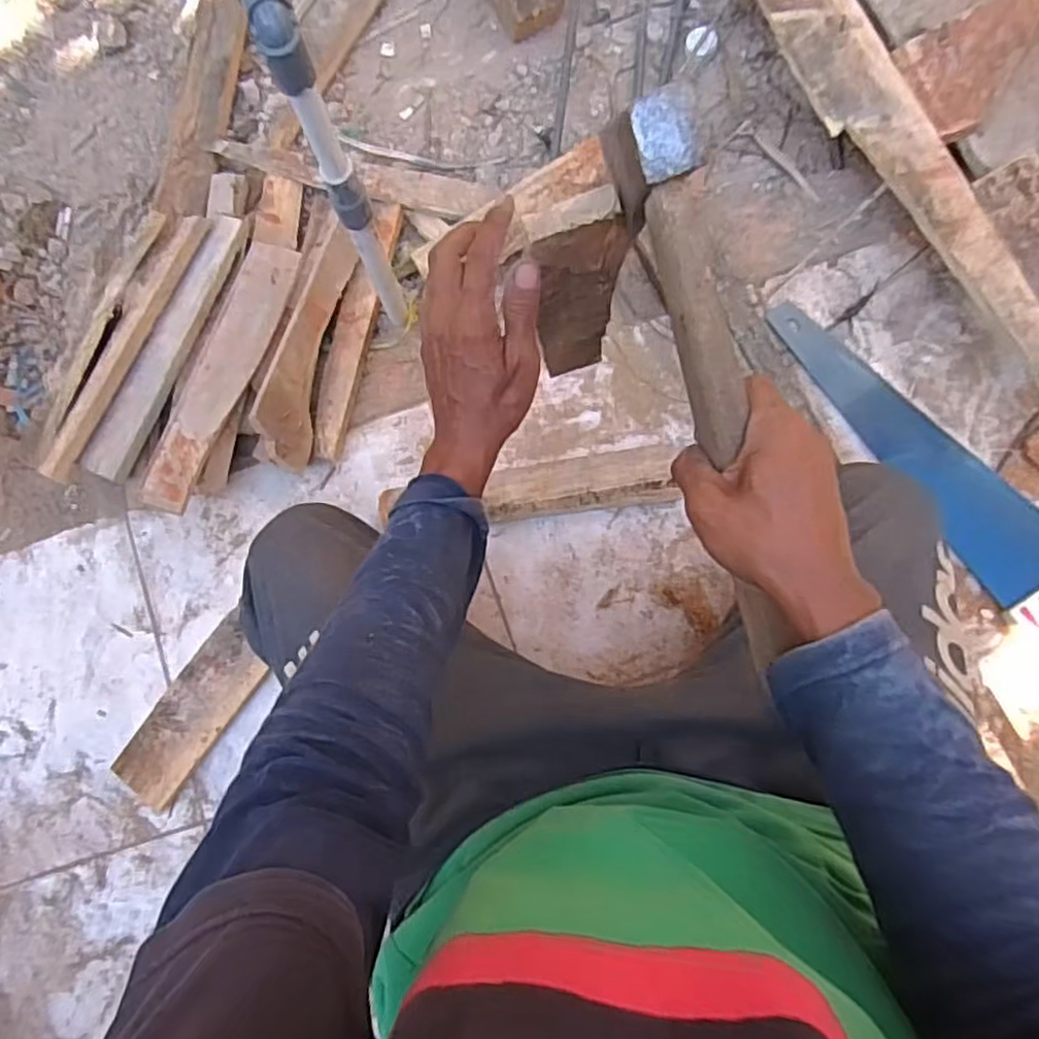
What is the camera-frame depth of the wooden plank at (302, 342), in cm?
83.2
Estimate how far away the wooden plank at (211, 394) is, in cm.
80.4
